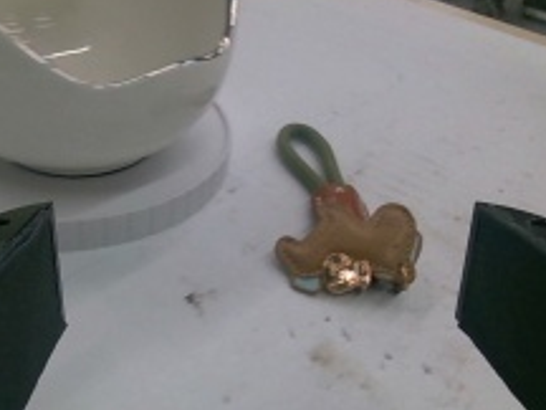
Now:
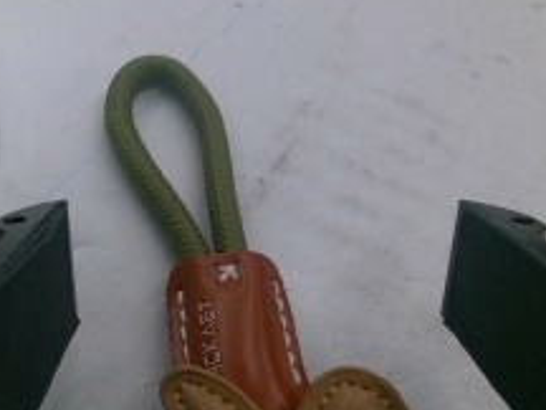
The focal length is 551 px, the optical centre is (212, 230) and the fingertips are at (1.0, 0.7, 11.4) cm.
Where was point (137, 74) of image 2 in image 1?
[291, 130]
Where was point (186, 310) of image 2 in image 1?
[322, 201]
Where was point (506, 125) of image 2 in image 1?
[478, 173]
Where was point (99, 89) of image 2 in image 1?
[271, 136]
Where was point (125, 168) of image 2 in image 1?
[286, 162]
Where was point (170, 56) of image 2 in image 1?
[306, 124]
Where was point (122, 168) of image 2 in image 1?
[284, 162]
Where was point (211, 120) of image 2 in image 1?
[325, 148]
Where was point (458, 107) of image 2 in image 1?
[452, 163]
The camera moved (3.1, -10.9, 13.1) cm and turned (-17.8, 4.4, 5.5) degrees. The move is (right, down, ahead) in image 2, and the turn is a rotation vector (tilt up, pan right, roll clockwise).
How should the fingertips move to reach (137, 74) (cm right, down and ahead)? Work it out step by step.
In image 1: (291, 130)
Lens distortion: small
With the camera's turn undone = (291, 130) rotated by (17.8, -4.4, -5.5) degrees = (235, -68)
Disparity in y = -68 - 74 = -142 px
Pixels from centre = -68 - 230 = -298 px
Depth = (focal length * move down - pixels from centre * move ahead) / disparity = (551 * (-10.9) - (-298) * 13.1) / (-142) = (-6005.9 - (-3903.8)) / (-142) = -2102.1 / (-142) = 14.8 cm
Right of the camera = (x - centre x) * depth / focal length = (137 - 212) * 14.8 / 551 = -2.0 cm
Down from the camera = (y - centre y) * depth / focal length = (74 - 230) * 14.8 / 551 = -4.2 cm
Offset = (right, down, depth) - fingertips = (-2.0, -4.2, 14.8) - (1.0, 0.7, 11.4) = (-3.0, -4.9, 3.4) cm
Is that point where the fingertips would close? no
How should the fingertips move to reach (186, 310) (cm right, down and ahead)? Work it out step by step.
In image 1: (322, 201)
Lens distortion: small
With the camera's turn undone = (322, 201) rotated by (17.8, -4.4, -5.5) degrees = (272, 13)
Disparity in y = 13 - 310 = -297 px
Pixels from centre = 13 - 230 = -217 px
Depth = (focal length * move down - pixels from centre * move ahead) / disparity = (551 * (-10.9) - (-217) * 13.1) / (-297) = (-6005.9 - (-2842.7)) / (-297) = -3163.2 / (-297) = 10.7 cm
Right of the camera = (x - centre x) * depth / focal length = (186 - 212) * 10.7 / 551 = -0.5 cm
Down from the camera = (y - centre y) * depth / focal length = (310 - 230) * 10.7 / 551 = 1.6 cm
Offset = (right, down, depth) - fingertips = (-0.5, 1.6, 10.7) - (1.0, 0.7, 11.4) = (-1.5, 0.9, -0.7) cm
Is that point where the fingertips would close? yes
